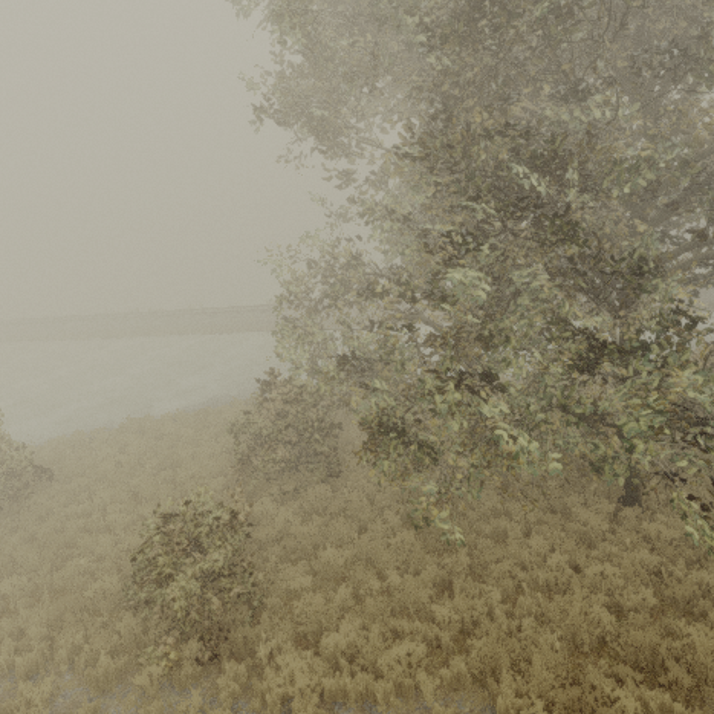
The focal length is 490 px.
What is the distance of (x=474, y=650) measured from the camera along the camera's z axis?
28.2 feet

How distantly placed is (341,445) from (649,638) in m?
9.46

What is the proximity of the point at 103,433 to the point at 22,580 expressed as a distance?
7.49 meters

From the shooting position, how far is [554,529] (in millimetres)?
11244

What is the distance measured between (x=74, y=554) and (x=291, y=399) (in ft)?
20.7

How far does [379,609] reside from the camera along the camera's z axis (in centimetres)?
964

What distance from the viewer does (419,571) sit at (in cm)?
1074

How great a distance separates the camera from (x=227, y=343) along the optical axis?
103ft

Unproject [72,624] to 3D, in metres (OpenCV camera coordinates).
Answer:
(-5.46, 5.05, 9.77)

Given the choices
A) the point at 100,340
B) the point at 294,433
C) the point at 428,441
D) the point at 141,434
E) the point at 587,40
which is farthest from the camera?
the point at 100,340

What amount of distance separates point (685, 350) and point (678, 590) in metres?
4.40

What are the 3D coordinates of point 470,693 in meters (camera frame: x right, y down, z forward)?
(1.75, 5.22, 8.40)

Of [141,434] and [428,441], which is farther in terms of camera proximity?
[141,434]

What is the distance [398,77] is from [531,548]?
34.7ft

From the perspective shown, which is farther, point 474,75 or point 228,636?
point 228,636

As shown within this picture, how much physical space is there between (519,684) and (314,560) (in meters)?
4.51

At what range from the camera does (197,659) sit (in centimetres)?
897

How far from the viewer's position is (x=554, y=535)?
11.2m

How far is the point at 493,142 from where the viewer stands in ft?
23.5

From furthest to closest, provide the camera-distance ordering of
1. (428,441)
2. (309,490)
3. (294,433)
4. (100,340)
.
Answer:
(100,340) > (294,433) > (309,490) > (428,441)

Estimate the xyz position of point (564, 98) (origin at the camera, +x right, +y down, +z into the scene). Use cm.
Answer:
(344, -431, 783)

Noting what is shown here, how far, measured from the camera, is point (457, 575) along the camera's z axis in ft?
34.1

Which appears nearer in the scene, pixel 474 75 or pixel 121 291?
pixel 474 75
